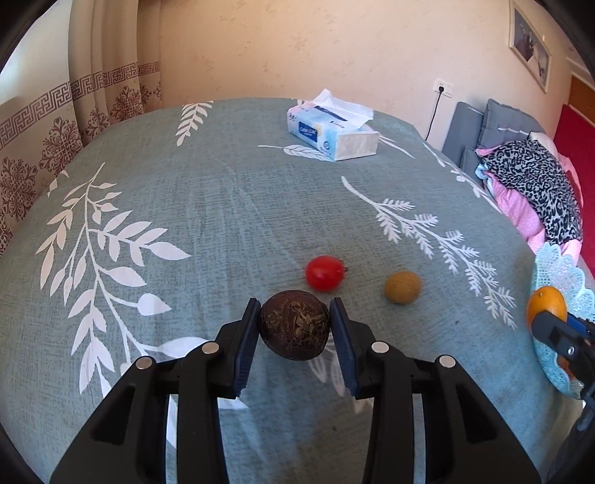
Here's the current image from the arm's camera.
Input: In the photo, is the dark brown round fruit at pixel 294,324 further right or further left than the tan round fruit at pixel 402,287? Return JSON.
Output: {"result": "left"}
Input: The tissue box at pixel 333,130 doesn't move, so does the red tomato at pixel 324,272 have to travel farther from the camera or closer to the camera to get to it? Return JSON.
Output: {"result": "farther"}
Input: Is the dark brown round fruit at pixel 294,324 a place that the tan round fruit at pixel 402,287 reaches by moving closer to the camera or farther from the camera? Return JSON.
Output: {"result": "closer"}
Input: With the gripper fingers opening to 5 cm, is the red tomato at pixel 324,272 too wide to fit between them? Return JSON.
Output: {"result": false}
